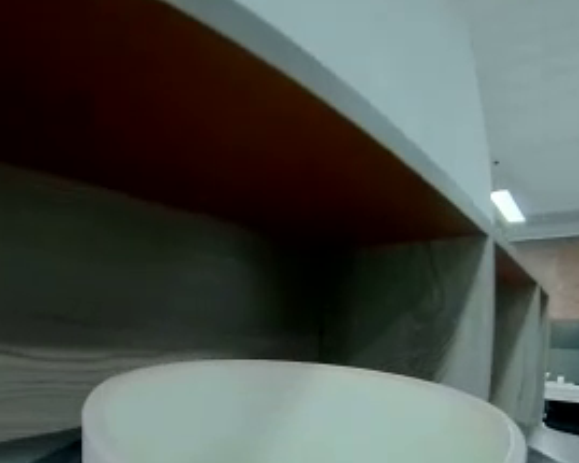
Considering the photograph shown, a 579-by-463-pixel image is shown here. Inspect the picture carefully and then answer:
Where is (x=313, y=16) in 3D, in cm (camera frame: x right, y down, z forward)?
(2.8, -23.6, 32.6)

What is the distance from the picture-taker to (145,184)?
0.495 ft

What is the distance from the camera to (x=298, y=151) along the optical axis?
112 millimetres

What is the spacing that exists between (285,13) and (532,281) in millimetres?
434

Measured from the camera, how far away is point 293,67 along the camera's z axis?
76 mm

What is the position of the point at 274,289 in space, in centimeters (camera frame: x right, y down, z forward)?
(-1.1, 4.3, 23.7)

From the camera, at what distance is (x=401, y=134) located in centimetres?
11.2

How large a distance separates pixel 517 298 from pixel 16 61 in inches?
21.11

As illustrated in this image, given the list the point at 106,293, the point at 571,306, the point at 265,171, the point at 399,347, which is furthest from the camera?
the point at 571,306

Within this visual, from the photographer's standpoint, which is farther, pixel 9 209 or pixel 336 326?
pixel 336 326

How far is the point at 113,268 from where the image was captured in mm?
158

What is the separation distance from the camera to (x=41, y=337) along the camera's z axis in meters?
0.127

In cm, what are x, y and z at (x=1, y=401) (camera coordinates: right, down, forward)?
(-13.4, 7.7, 10.7)

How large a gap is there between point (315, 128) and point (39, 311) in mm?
148

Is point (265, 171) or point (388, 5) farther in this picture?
point (388, 5)

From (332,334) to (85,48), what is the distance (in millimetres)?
247

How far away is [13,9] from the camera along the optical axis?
0.049 metres

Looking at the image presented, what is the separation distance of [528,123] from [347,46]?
3100 millimetres

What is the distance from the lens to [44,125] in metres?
0.096

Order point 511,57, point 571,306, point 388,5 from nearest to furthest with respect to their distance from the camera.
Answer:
point 388,5, point 511,57, point 571,306

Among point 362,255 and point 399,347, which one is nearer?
point 399,347

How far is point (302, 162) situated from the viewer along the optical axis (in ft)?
0.394

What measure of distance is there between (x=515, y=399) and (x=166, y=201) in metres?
0.497
